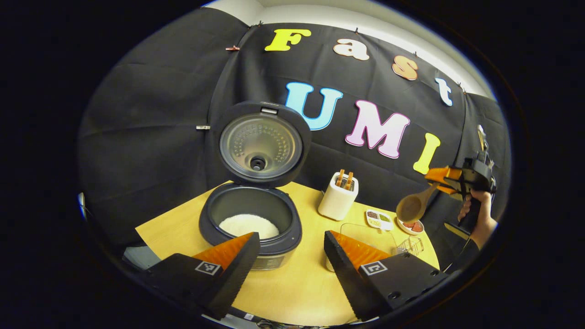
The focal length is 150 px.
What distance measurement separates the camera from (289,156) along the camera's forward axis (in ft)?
1.27

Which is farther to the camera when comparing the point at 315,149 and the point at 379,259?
the point at 315,149

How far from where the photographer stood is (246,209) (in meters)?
0.42

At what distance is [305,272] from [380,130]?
0.85m

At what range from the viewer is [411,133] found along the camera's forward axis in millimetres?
666

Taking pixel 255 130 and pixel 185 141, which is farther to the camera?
pixel 185 141

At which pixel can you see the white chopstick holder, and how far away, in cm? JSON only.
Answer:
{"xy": [338, 201], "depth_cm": 55.2}

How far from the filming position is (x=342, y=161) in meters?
0.81

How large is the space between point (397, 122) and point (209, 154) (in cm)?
126.9

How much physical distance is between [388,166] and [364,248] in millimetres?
846

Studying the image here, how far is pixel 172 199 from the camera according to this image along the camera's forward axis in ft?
2.31

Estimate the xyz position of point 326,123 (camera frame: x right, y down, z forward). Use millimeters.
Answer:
(192, -281, 779)

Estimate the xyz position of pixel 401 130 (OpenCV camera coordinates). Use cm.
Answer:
(66.7, -25.1, 67.9)

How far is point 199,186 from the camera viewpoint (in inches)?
37.43

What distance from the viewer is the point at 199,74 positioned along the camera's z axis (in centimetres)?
58.4

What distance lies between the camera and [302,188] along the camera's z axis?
0.81 meters

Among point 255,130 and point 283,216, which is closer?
point 255,130

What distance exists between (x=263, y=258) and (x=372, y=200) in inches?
32.33

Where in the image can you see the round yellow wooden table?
(297,288)
